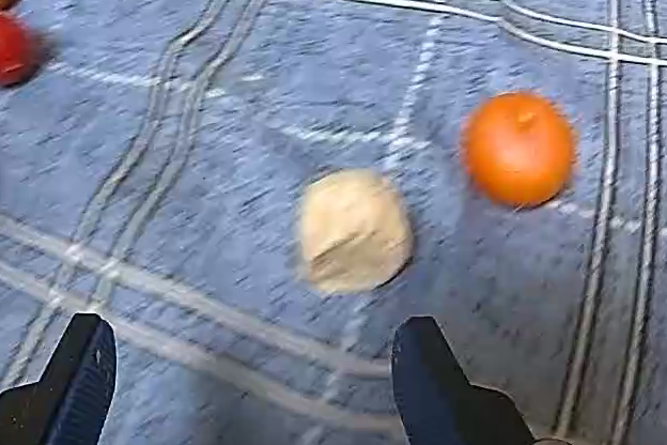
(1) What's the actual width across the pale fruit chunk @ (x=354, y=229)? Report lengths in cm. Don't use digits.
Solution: three centimetres
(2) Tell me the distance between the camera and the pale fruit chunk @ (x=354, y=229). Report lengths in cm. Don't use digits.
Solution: sixteen centimetres
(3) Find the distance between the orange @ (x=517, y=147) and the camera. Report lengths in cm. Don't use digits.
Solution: seventeen centimetres
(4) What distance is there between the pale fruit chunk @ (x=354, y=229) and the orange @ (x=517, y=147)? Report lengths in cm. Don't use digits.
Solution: five centimetres
